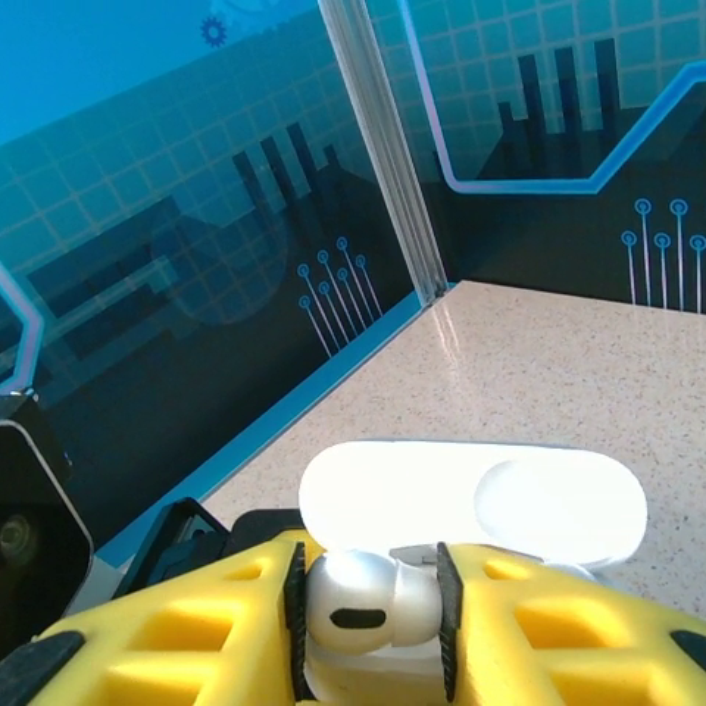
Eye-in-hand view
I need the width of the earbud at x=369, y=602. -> 1.3 centimetres.
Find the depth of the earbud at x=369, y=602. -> 8.2 centimetres.
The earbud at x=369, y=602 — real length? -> 2.0 centimetres.
